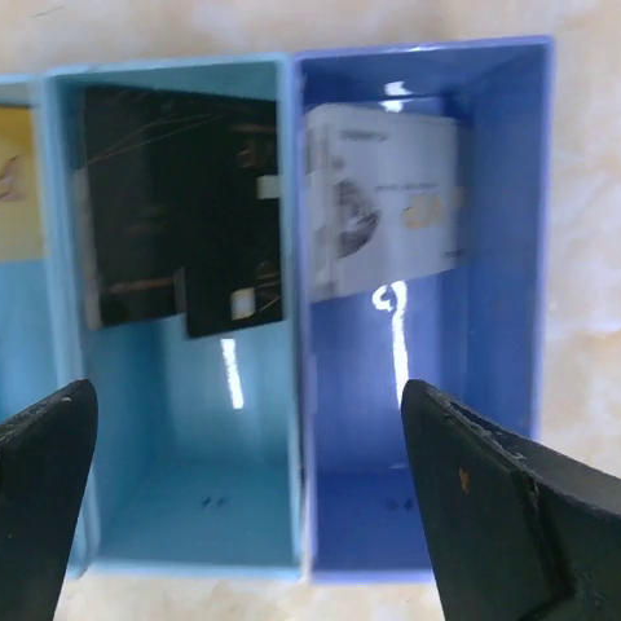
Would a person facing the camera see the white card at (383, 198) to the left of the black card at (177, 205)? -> yes
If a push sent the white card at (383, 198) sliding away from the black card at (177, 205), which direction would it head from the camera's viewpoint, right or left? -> right
